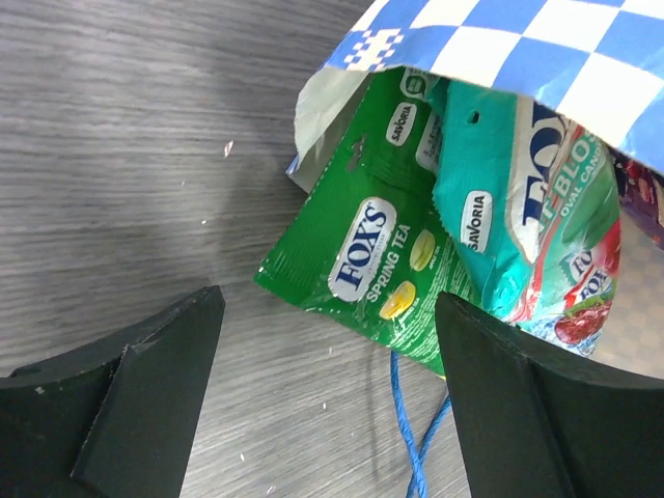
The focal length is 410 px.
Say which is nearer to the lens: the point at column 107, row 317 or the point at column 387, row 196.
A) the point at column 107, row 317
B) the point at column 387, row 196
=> A
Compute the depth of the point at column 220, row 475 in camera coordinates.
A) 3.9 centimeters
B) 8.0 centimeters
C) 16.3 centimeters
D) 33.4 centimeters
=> C
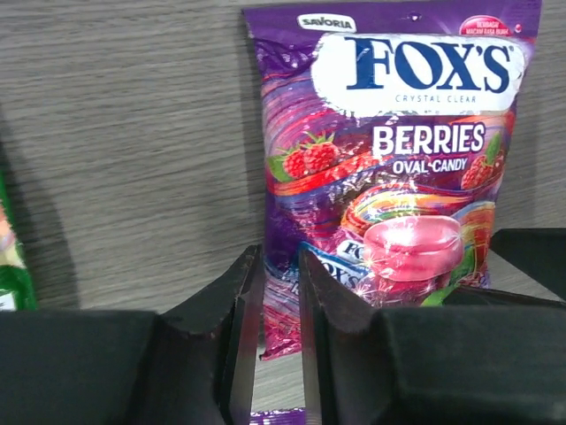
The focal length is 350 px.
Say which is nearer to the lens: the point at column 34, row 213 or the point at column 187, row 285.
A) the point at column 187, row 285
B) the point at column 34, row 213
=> B
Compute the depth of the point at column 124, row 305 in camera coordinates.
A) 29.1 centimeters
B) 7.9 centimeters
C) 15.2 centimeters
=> C
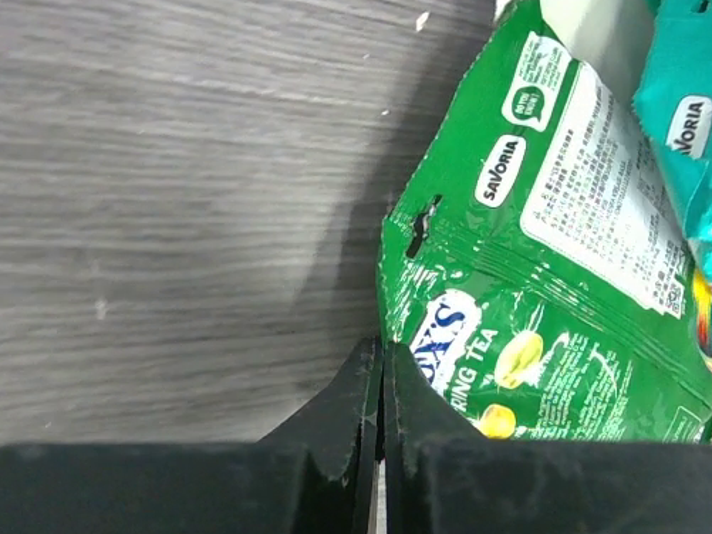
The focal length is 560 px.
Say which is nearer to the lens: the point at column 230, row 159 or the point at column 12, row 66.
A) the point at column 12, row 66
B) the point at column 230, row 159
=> A
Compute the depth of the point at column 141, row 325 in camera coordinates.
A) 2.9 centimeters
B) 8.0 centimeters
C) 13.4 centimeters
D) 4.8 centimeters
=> C
